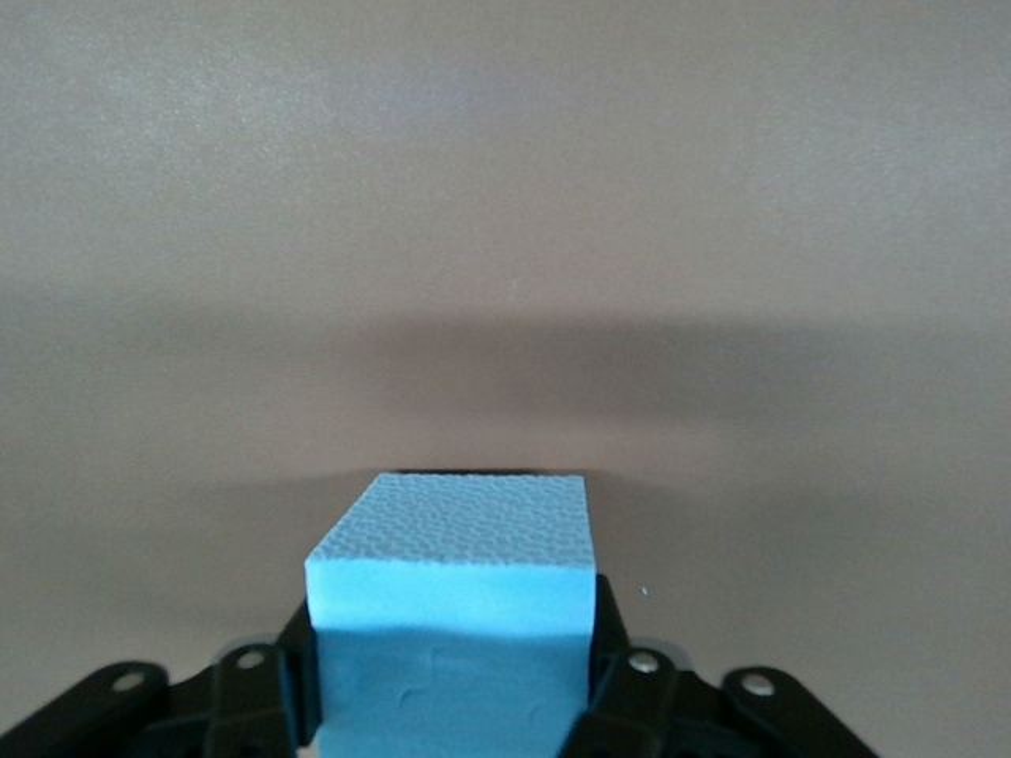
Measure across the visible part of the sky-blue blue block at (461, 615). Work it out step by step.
Real span ≈ 5.8 cm
Opposite edges: (311, 615), (593, 615)
Apparent span = 593 - 311 = 282 px
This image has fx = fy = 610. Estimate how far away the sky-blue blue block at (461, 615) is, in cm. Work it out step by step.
Distance from the camera = focal length × real span / apparent span = 610 × 5.8 / 282 = 12.5 cm
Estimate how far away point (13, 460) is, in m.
0.18
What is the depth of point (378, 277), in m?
0.17
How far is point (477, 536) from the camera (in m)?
0.13
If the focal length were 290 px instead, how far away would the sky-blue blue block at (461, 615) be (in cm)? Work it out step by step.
Distance from the camera = focal length × real span / apparent span = 290 × 5.8 / 282 = 6.0 cm
